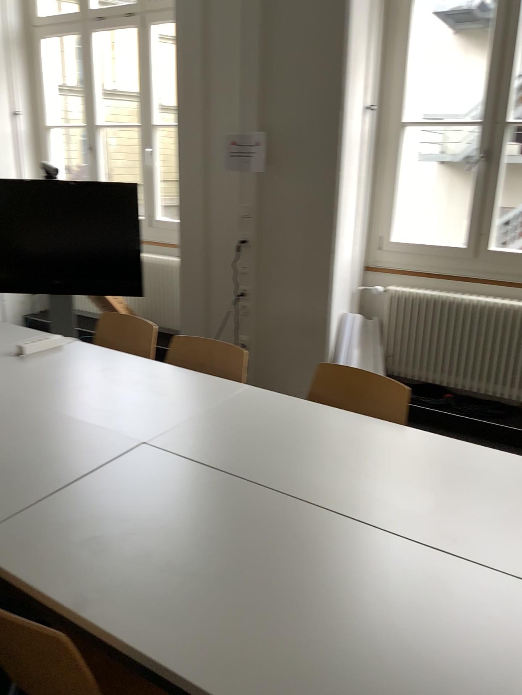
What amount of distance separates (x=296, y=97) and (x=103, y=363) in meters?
1.99

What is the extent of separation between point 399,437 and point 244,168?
7.27 ft

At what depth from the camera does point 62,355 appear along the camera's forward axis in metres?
2.57

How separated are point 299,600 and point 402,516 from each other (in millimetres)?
409

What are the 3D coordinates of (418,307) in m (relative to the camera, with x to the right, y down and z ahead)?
(1.02, -0.21, 3.71)

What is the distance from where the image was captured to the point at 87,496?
151cm

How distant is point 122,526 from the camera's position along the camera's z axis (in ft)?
4.56

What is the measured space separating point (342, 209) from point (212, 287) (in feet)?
3.50

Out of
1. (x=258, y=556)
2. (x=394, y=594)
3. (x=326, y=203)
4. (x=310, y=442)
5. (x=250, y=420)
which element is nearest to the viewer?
(x=394, y=594)

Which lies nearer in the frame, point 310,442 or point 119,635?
point 119,635

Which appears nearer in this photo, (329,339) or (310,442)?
(310,442)

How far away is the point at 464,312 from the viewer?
11.8 feet

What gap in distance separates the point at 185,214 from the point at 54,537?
2.90m

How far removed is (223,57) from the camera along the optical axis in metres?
3.55

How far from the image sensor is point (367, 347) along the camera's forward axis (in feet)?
12.7

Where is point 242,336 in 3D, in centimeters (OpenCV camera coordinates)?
(-12, -2, 393)

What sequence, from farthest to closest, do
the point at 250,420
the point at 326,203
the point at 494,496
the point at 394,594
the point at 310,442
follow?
the point at 326,203 > the point at 250,420 > the point at 310,442 > the point at 494,496 > the point at 394,594

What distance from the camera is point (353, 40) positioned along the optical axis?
3.27 m

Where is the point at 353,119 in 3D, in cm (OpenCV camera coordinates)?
(57, -135, 353)

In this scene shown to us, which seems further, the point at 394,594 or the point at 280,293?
the point at 280,293

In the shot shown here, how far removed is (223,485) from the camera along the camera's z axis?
1.59 meters

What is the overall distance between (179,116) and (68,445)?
9.00 ft

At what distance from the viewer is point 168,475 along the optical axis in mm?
1631
